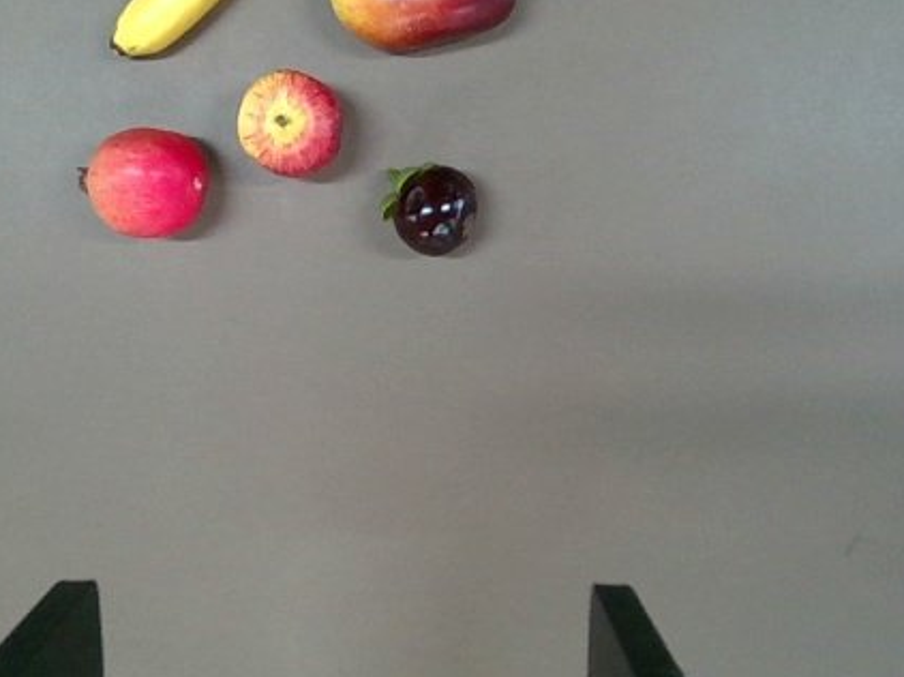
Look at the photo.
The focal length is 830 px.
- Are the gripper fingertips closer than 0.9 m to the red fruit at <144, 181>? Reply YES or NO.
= YES
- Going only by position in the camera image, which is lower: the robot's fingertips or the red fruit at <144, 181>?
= the robot's fingertips
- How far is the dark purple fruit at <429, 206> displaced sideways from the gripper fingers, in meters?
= 0.031 right
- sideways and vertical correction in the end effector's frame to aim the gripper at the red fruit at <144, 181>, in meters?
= 0.156 left, 0.115 up
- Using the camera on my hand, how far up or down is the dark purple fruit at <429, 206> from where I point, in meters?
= 0.099 up
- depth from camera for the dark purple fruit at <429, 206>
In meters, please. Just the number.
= 0.552
